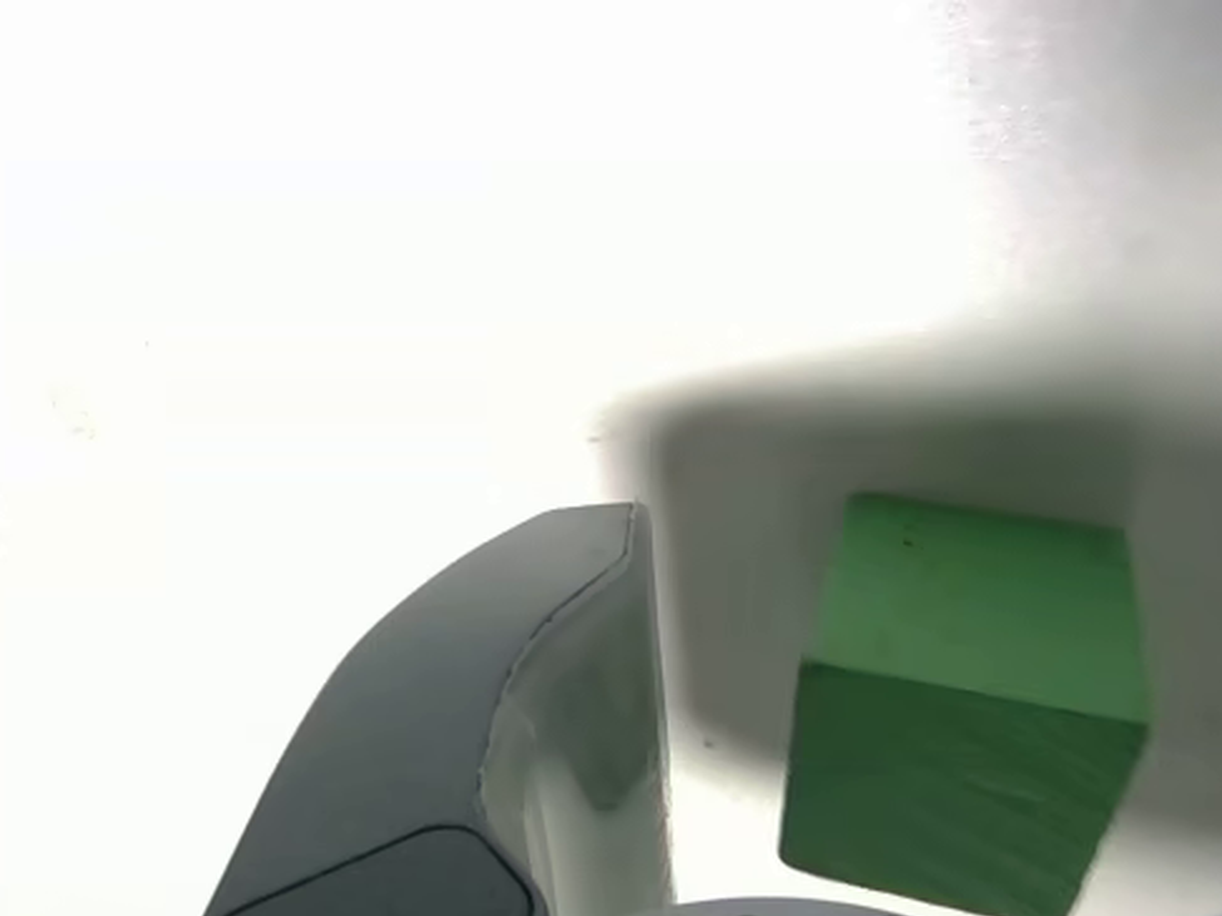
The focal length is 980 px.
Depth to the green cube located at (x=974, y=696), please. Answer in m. About 0.110 m.
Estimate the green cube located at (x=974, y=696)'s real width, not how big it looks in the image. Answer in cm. roughly 3.8 cm
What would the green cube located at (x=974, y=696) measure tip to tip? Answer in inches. Maybe 2.1 in.
